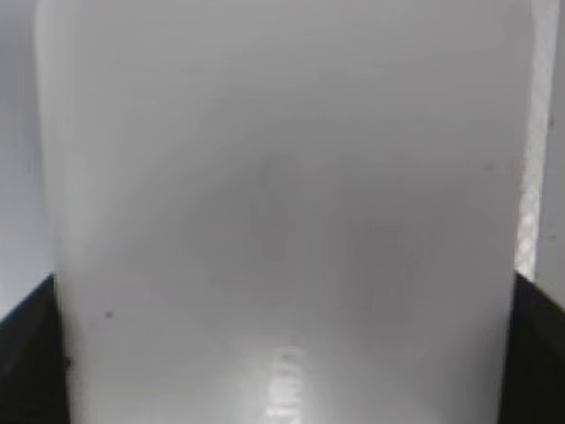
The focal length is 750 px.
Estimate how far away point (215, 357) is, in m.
0.100
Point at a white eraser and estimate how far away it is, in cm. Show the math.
Location: (282, 155)
Edge pixels: (54, 229), (515, 229)
Size in pixels = 515 - 54 = 461 px
True size ≈ 5.9 cm
Depth = focal length × true size / size in pixels = 750 × 5.9 / 461 = 9.6 cm
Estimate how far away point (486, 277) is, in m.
0.099
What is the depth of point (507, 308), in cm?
10.0
